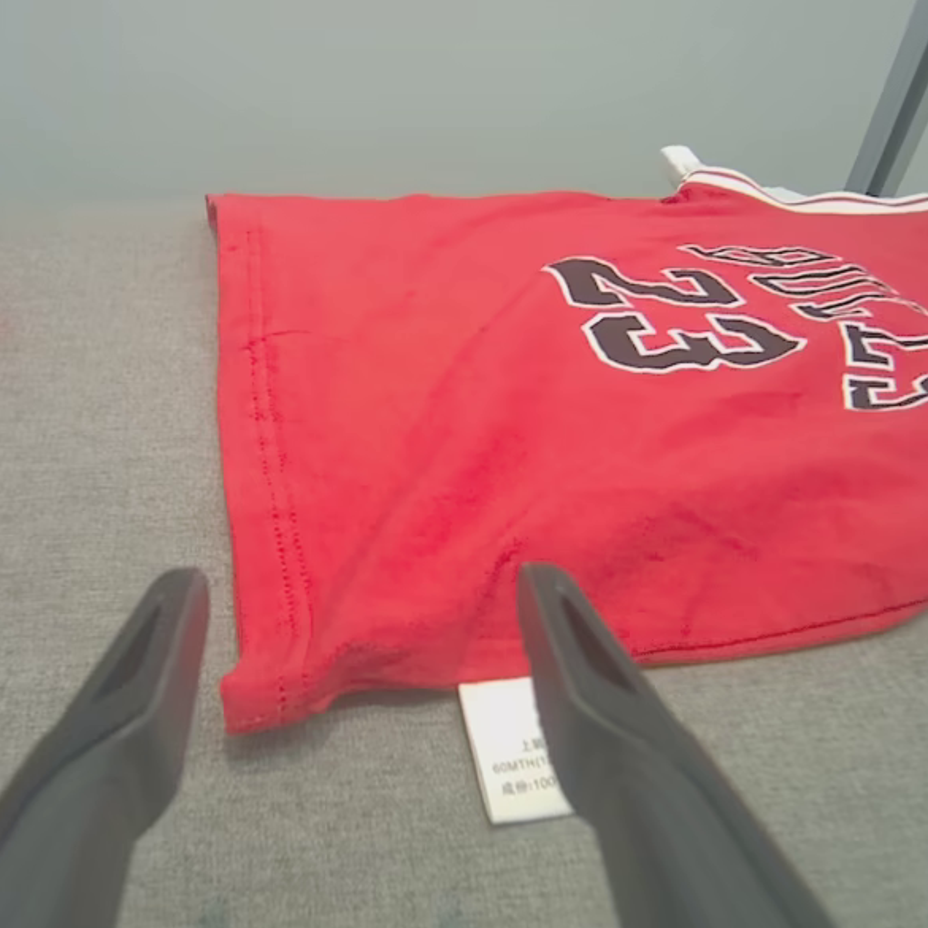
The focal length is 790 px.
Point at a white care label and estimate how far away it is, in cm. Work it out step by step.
Pixel: (498, 706)
Edges: (494, 680), (531, 820)
Size in the image = sqrt((531 - 494)**2 + (820 - 680)**2) = 145 px
Actual size ~ 3.0 cm
Distance from the camera = focal length * actual size / size in the image = 790 * 3.0 / 145 = 16.3 cm
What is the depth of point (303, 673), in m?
0.164
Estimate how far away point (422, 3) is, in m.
0.627
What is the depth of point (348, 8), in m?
0.623
